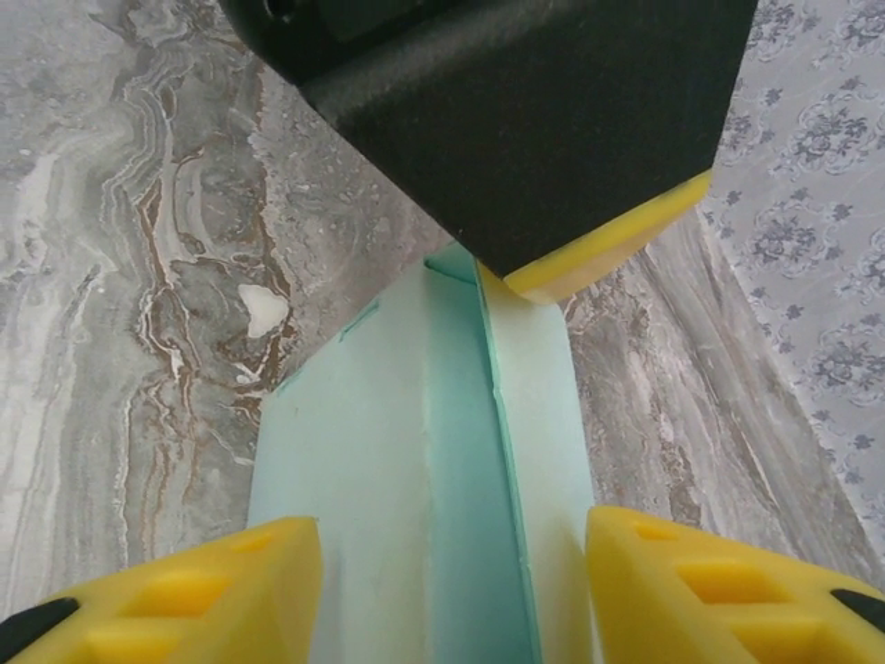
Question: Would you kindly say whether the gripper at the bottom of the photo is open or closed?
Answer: Open

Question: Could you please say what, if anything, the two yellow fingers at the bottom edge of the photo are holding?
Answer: They don't appear to be gripping anything, though a pale green folded object lies between them.

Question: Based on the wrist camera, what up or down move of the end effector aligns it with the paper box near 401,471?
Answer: 0.2 inches up

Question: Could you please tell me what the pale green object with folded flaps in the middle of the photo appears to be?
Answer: A paper or cardboard box

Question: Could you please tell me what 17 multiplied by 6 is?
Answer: 17 multiplied by 6 is 102.

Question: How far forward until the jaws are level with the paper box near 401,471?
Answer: roughly 0.4 inches

